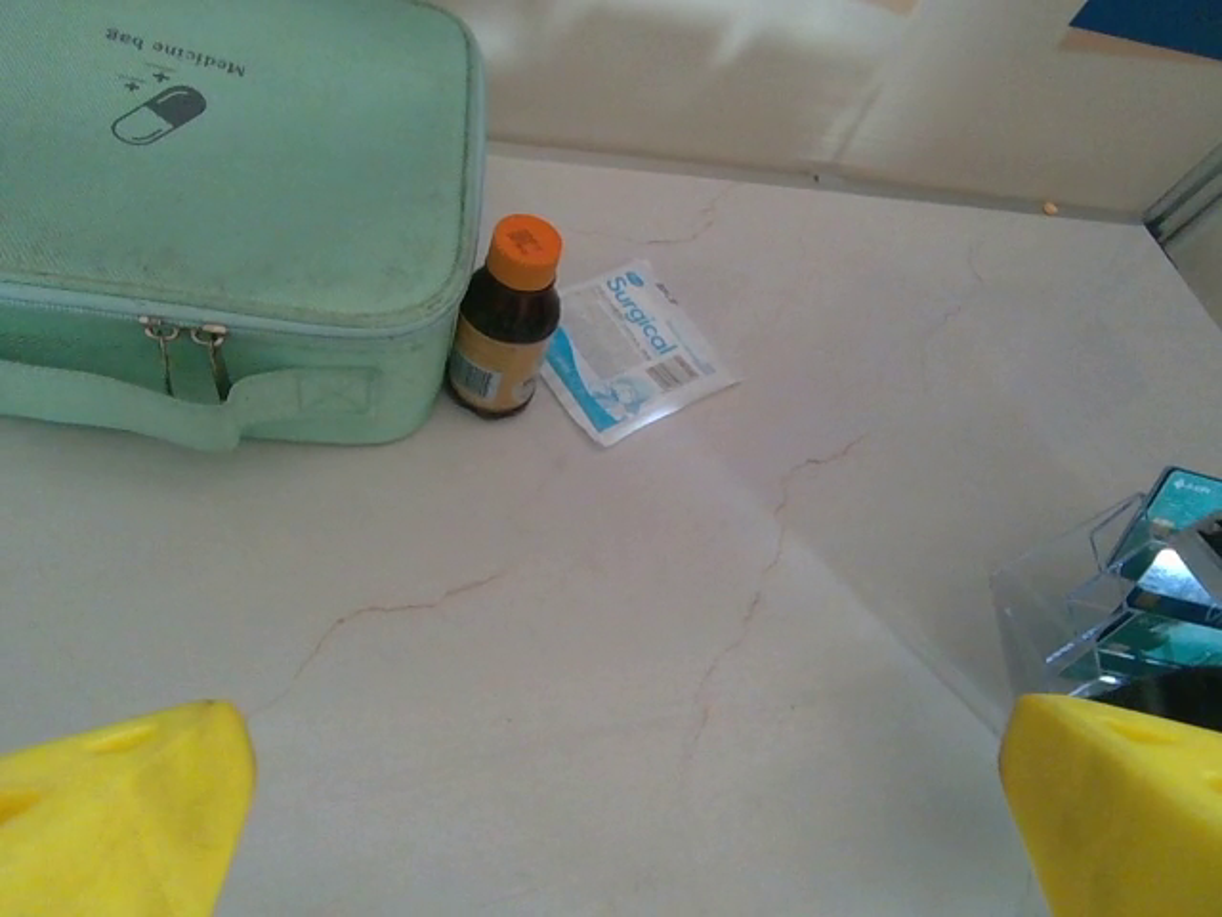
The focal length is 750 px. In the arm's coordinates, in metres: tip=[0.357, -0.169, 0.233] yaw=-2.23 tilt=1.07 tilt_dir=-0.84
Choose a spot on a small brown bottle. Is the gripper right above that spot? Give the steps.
Small brown bottle: pixel (510, 304)
Where the gripper would land: (437, 883)
Offset right in the image ≈ -0.003 m
Offset up in the image ≈ 0.203 m
Image right, in the arm's axes = (cos(yaw), sin(yaw)) = (cos(-2.23), sin(-2.23)) = (-0.612, -0.790)
Image up, in the arm's axes = (-sin(yaw), cos(yaw)) = (0.790, -0.612)
Move = offset right × image right + offset up × image up = -0.003 × (-0.612, -0.790) + 0.203 × (0.790, -0.612) = (0.162, -0.122) m
Goal = tip + move = (0.357, -0.169) + (0.162, -0.122) = (0.519, -0.291) m
Length of the move = √(0.162² + (-0.122)²) = 0.203 m
Lined up (within 0.02 m)? 0.203 ≥ 0.02, so no
